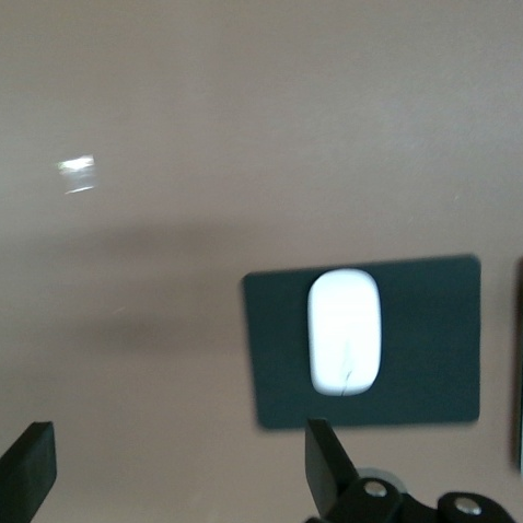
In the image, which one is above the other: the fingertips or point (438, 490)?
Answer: the fingertips
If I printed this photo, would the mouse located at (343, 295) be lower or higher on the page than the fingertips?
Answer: higher
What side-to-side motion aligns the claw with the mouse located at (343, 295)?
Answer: 12.8 centimetres right
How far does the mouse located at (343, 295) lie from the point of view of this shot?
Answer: 37.5 centimetres
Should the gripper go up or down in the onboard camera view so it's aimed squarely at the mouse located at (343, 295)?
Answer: up
